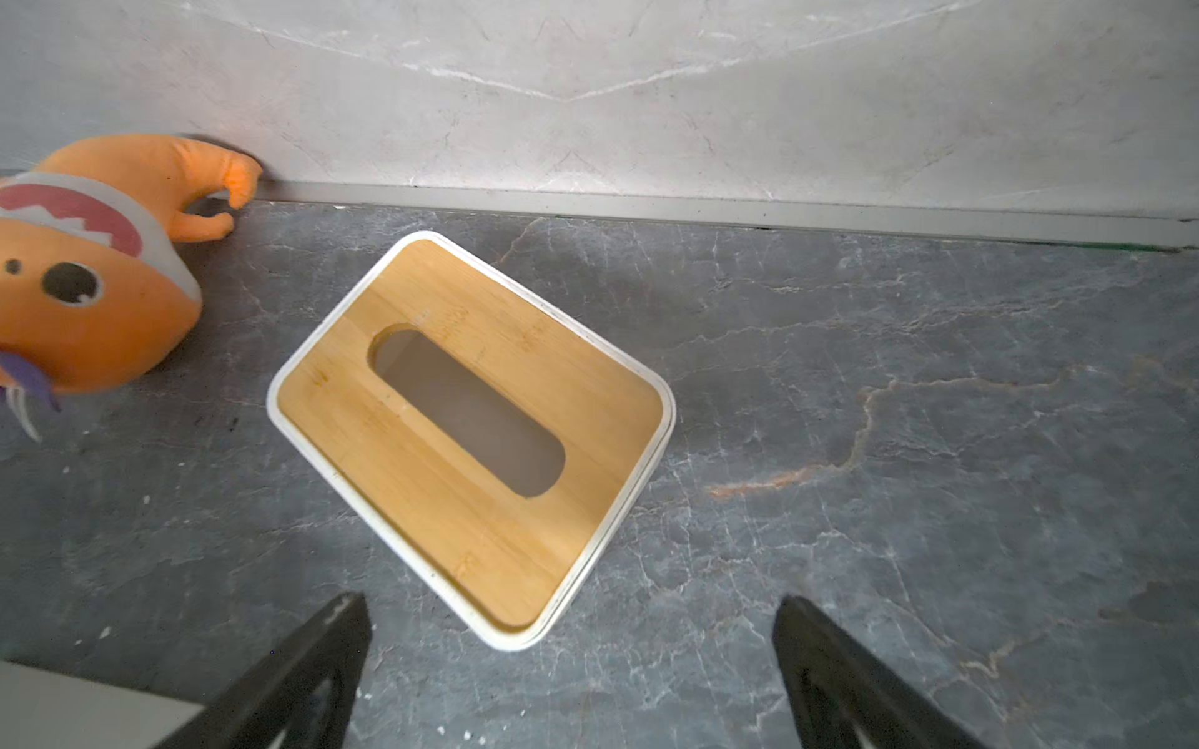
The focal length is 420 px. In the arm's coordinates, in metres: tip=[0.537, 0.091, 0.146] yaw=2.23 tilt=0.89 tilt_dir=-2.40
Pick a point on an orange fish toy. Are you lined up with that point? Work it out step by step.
Orange fish toy: at (97, 284)
Where the gripper would land if lowered vertically: (605, 594)
Gap right in the picture: about -0.289 m
Gap up in the picture: about 0.149 m
Picture right, in the arm's axes = (cos(yaw), sin(yaw)) = (cos(2.23), sin(2.23)) = (-0.612, 0.790)
Picture up, in the arm's axes = (-sin(yaw), cos(yaw)) = (-0.790, -0.612)
Move = gap right * picture right + gap up * picture up = -0.289 * (-0.612, 0.790) + 0.149 * (-0.790, -0.612) = (0.059, -0.319) m
New position = tip + move = (0.537, 0.091) + (0.059, -0.319) = (0.596, -0.228) m
Distance to move = sqrt(0.059^2 + (-0.319)^2) = 0.324 m
Lined up (within 0.02 m)? 0.324 >= 0.02, so no
